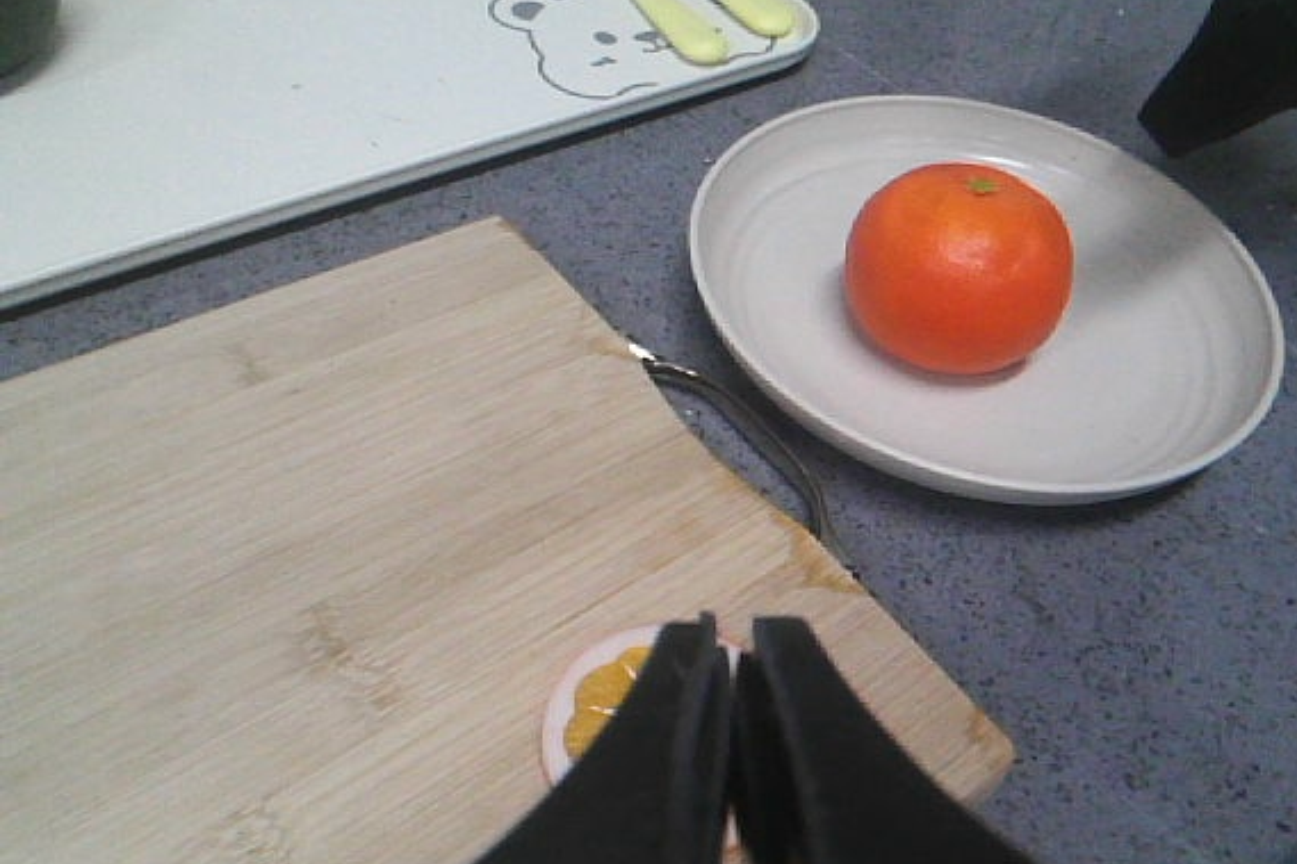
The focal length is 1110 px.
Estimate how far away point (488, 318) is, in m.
0.345
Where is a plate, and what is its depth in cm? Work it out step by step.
Position in the image: (1156, 375)
Endpoints: (689, 228), (1280, 375)
Size in pixels = √((1280 - 689)² + (375 - 228)²) = 609 px
Actual size ≈ 19.5 cm
Depth = focal length · actual size / size in pixels = 1110 · 19.5 / 609 = 35.5 cm
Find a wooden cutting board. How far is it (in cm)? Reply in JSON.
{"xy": [322, 523], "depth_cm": 28.7}
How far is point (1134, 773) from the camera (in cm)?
28.5
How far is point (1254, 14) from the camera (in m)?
0.340
